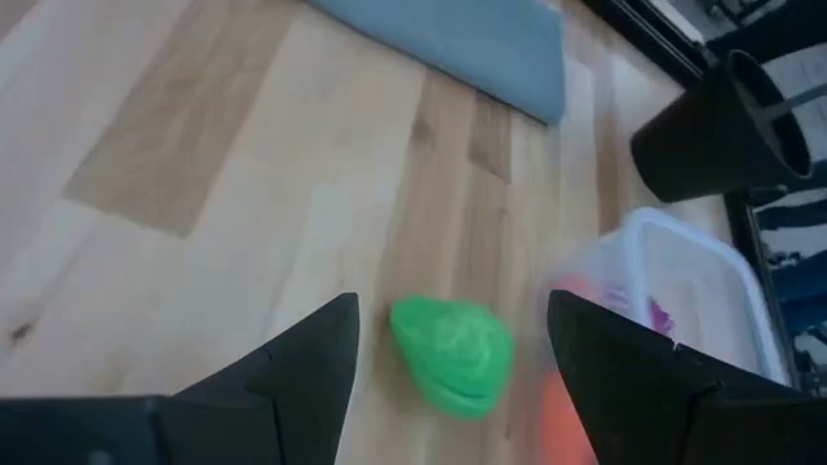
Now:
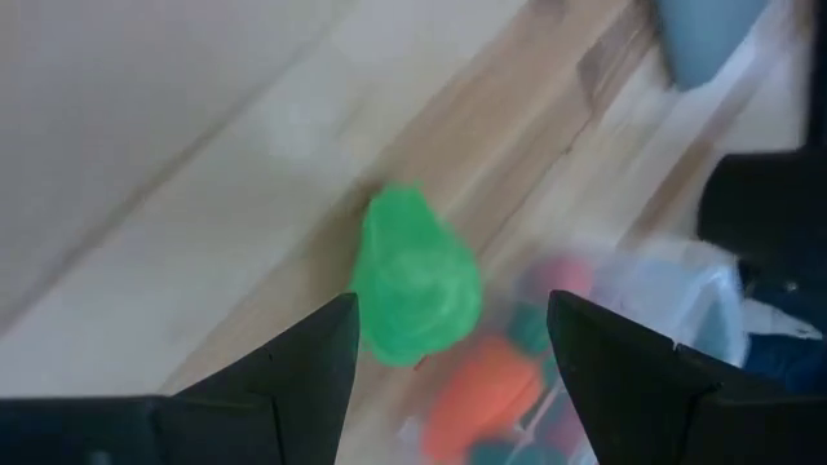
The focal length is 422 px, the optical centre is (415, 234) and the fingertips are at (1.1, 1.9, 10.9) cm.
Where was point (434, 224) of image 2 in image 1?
[444, 303]
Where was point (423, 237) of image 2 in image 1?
[441, 311]
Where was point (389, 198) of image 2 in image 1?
[399, 312]
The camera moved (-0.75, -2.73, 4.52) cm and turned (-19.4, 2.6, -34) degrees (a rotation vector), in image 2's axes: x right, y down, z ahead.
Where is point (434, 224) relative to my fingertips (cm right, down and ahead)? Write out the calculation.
Same point in image 1: (444, 303)
Lens distortion: small
Without the rotation = (444, 303) rotated by (19.4, -2.6, 34) degrees = (424, 166)
Disparity in y = 166 - 224 = -58 px
Pixels from centre = 166 - 234 = -68 px
Depth = (focal length * move down - pixels from centre * move ahead) / disparity = (422 * (-2.73) - (-68) * 4.52) / (-58) = (-1152.06 - (-307.36)) / (-58) = -844.7 / (-58) = 14.6 cm
Right of the camera = (x - centre x) * depth / focal length = (434 - 415) * 14.6 / 422 = 0.7 cm
Down from the camera = (y - centre y) * depth / focal length = (224 - 234) * 14.6 / 422 = -0.3 cm
Offset = (right, down, depth) - fingertips = (0.7, -0.3, 14.6) - (1.1, 1.9, 10.9) = (-0.4, -2.2, 3.7) cm
If I closed now, would that point be between the fingertips? no
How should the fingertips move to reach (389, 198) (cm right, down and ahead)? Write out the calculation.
Same point in image 1: (399, 312)
Lens distortion: small
Without the rotation = (399, 312) rotated by (19.4, -2.6, 34) degrees = (381, 148)
Disparity in y = 148 - 198 = -50 px
Pixels from centre = 148 - 234 = -86 px
Depth = (focal length * move down - pixels from centre * move ahead) / disparity = (422 * (-2.73) - (-86) * 4.52) / (-50) = (-1152.06 - (-388.72)) / (-50) = -763.34 / (-50) = 15.3 cm
Right of the camera = (x - centre x) * depth / focal length = (389 - 415) * 15.3 / 422 = -0.9 cm
Down from the camera = (y - centre y) * depth / focal length = (198 - 234) * 15.3 / 422 = -1.3 cm
Offset = (right, down, depth) - fingertips = (-0.9, -1.3, 15.3) - (1.1, 1.9, 10.9) = (-2.0, -3.2, 4.4) cm
If I closed now, would that point be between the fingertips? no
